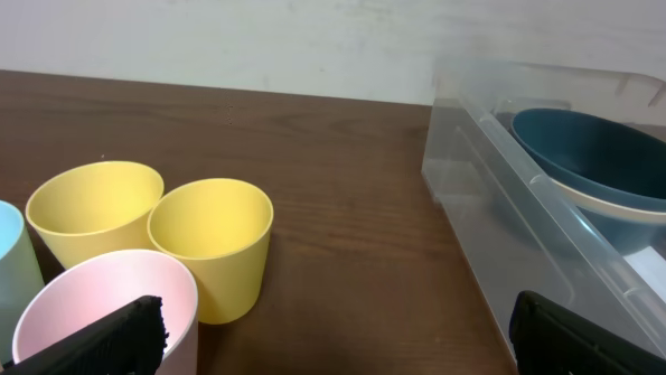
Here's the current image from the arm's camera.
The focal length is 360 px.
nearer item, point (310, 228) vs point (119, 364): Point (119, 364).
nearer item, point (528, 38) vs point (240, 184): Point (240, 184).
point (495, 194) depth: 10.7 inches.
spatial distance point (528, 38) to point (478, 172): 15.4 inches.
